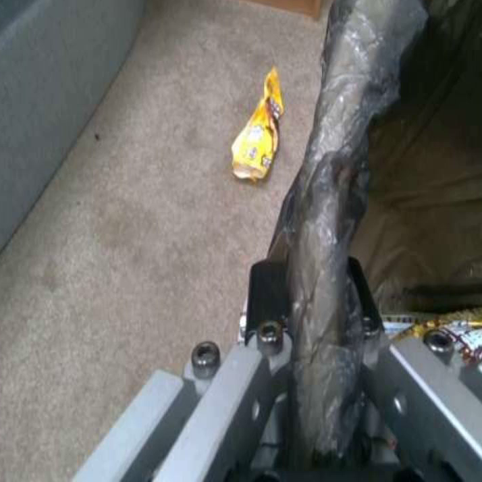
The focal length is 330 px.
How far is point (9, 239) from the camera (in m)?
0.483
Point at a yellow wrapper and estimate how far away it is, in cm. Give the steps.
Location: (254, 146)
Edge pixels: (240, 177), (281, 94)
Size in pixels = √((281 − 240)² + (177 − 94)²) = 93 px
True size ≈ 16.3 cm
Depth = focal length × true size / size in pixels = 330 × 16.3 / 93 = 57.8 cm
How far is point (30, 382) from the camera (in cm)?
40.4
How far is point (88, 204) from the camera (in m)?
0.524
